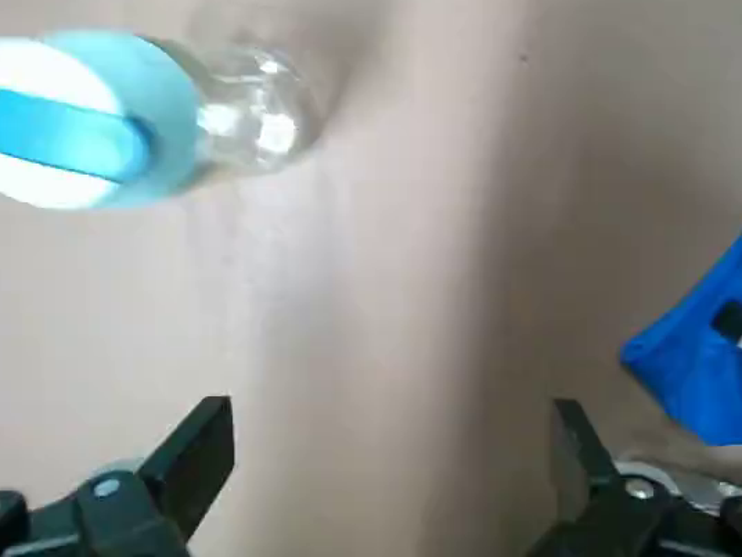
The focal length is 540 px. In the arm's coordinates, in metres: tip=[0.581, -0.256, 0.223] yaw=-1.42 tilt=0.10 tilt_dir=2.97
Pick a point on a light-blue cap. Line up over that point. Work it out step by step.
Light-blue cap: at (79, 119)
Spot straight below the gripper: (427, 232)
Gap right in the picture ≈ -0.101 m
Gap up in the picture ≈ 0.082 m
Picture right, in the arm's axes = (cos(yaw), sin(yaw)) = (cos(-1.42), sin(-1.42)) = (0.150, -0.989)
Picture up, in the arm's axes = (-sin(yaw), cos(yaw)) = (0.989, 0.150)
Move = gap right × picture right + gap up × picture up = -0.101 × (0.150, -0.989) + 0.082 × (0.989, 0.150) = (0.066, 0.112) m
Goal = tip + move = (0.581, -0.256) + (0.066, 0.112) = (0.647, -0.144) m
Length of the move = √(0.066² + 0.112²) = 0.130 m
Lined up already (within 0.02 m)? 0.130 ≥ 0.02, so no
